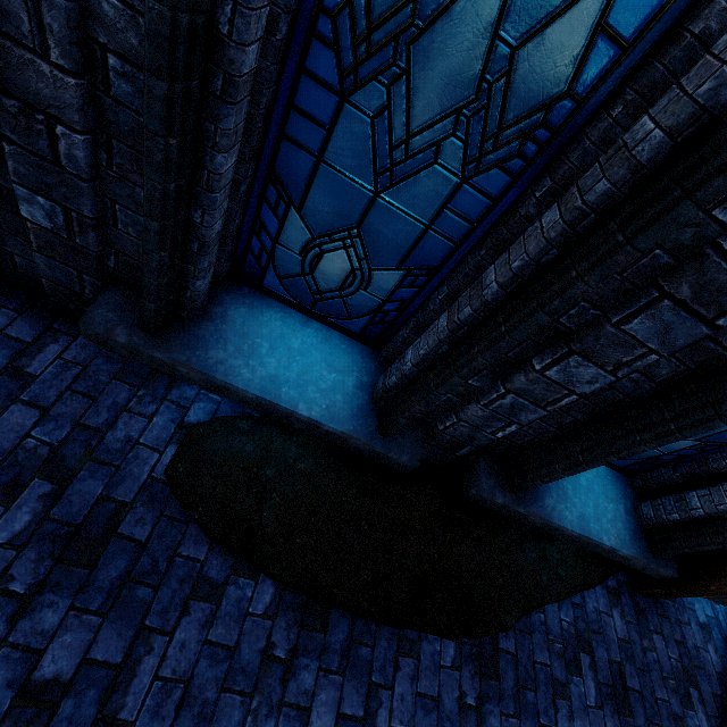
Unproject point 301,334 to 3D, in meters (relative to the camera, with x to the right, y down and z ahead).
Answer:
(-0.48, -0.22, 2.80)

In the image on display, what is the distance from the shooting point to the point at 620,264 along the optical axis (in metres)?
1.39

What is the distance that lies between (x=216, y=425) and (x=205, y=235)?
1486 mm

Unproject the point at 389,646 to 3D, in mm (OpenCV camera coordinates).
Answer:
(182, 2022, 2594)

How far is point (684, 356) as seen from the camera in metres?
2.00

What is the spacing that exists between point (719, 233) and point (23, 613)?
375 centimetres

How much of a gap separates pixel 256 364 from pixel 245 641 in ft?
5.71

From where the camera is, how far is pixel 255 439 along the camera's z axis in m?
2.80

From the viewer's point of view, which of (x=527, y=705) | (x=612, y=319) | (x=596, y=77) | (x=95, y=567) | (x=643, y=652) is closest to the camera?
(x=596, y=77)

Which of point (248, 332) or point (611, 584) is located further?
point (611, 584)

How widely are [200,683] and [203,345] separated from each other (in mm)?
1974

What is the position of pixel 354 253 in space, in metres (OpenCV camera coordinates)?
(-0.06, -0.72, 2.38)

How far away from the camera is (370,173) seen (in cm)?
197

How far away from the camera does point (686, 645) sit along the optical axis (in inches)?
154

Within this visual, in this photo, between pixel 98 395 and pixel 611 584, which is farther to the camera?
pixel 611 584

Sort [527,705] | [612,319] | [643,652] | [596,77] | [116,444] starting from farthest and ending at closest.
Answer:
[643,652] > [527,705] > [116,444] > [612,319] > [596,77]

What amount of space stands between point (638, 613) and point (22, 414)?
5.79 m

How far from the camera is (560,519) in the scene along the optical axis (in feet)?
10.4

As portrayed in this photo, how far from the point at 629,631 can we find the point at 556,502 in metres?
1.82

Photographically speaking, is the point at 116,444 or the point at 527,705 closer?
the point at 116,444

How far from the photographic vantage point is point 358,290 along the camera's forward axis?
260 centimetres

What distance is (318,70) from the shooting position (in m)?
1.67

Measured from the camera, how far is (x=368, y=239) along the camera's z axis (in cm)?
228
